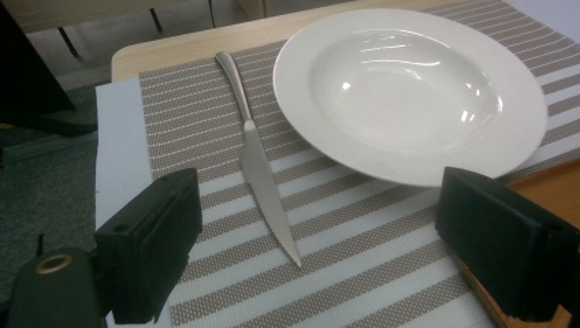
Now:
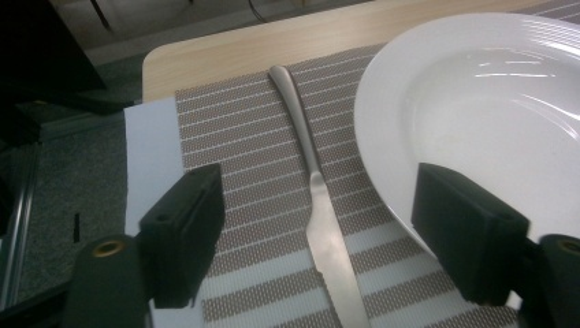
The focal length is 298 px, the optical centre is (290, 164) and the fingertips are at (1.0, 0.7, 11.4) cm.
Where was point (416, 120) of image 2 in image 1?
[323, 83]
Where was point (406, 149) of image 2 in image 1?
[315, 102]
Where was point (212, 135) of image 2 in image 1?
[170, 102]
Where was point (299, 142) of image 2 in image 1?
[237, 102]
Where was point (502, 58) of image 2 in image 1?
[375, 37]
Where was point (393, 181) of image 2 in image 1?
[307, 123]
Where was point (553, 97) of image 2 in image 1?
[410, 60]
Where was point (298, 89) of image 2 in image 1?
[239, 68]
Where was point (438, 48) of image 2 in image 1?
[333, 33]
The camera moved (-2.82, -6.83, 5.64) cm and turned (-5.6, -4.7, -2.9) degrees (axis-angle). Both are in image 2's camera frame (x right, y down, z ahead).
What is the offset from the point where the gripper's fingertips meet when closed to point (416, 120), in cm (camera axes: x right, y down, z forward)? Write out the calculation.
Match in image 1: (323, 83)
Lens distortion: small
Corrected for the turn = (323, 83) rotated by (5.6, 4.7, 2.9) degrees = (355, 52)
Parallax in y = 52 - 120 = -68 px
Pixels from centre = 52 - 164 = -112 px
Depth = (focal length * move down - pixels from centre * move ahead) / parallax = (298 * (-6.83) - (-112) * 5.64) / (-68) = (-2035.34 - (-631.68)) / (-68) = -1403.66 / (-68) = 20.6 cm
Right of the camera = (x - centre x) * depth / focal length = (416 - 290) * 20.6 / 298 = 8.7 cm
Down from the camera = (y - centre y) * depth / focal length = (120 - 164) * 20.6 / 298 = -3.0 cm
Offset = (right, down, depth) - fingertips = (8.7, -3.0, 20.6) - (1.0, 0.7, 11.4) = (7.7, -3.7, 9.2) cm
Between the fingers? no
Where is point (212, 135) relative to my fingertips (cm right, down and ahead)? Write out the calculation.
Match in image 1: (170, 102)
Lens distortion: small
Corrected for the turn = (170, 102) rotated by (5.6, 4.7, 2.9) degrees = (199, 68)
Parallax in y = 68 - 135 = -67 px
Pixels from centre = 68 - 164 = -96 px
Depth = (focal length * move down - pixels from centre * move ahead) / parallax = (298 * (-6.83) - (-96) * 5.64) / (-67) = (-2035.34 - (-541.44)) / (-67) = -1493.9 / (-67) = 22.3 cm
Right of the camera = (x - centre x) * depth / focal length = (212 - 290) * 22.3 / 298 = -5.8 cm
Down from the camera = (y - centre y) * depth / focal length = (135 - 164) * 22.3 / 298 = -2.2 cm
Offset = (right, down, depth) - fingertips = (-5.8, -2.2, 22.3) - (1.0, 0.7, 11.4) = (-6.8, -2.9, 10.9) cm
Between the fingers? no
